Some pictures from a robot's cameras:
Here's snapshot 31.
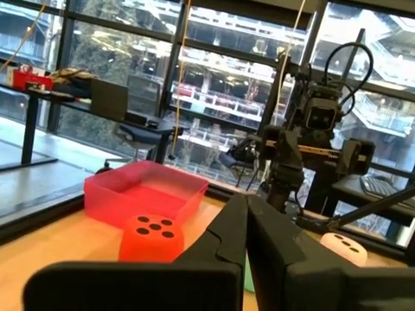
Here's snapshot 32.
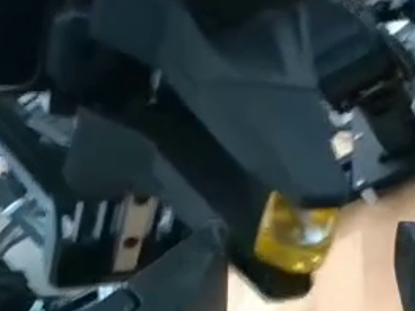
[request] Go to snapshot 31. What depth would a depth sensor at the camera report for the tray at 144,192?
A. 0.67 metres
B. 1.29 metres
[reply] A.
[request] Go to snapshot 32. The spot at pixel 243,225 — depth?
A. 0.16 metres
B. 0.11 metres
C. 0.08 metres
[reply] B.
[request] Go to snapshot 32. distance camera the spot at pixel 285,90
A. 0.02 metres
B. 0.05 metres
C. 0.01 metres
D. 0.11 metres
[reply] D.
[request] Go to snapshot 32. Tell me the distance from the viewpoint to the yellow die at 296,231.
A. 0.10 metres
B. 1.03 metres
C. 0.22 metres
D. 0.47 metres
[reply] A.
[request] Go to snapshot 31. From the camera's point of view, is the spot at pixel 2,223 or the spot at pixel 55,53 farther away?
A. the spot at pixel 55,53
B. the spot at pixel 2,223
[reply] A.
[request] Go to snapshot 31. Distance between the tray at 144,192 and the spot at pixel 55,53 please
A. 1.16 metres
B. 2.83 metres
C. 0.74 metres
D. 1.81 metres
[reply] B.
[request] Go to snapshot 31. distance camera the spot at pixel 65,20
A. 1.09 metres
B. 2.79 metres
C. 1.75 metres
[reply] B.
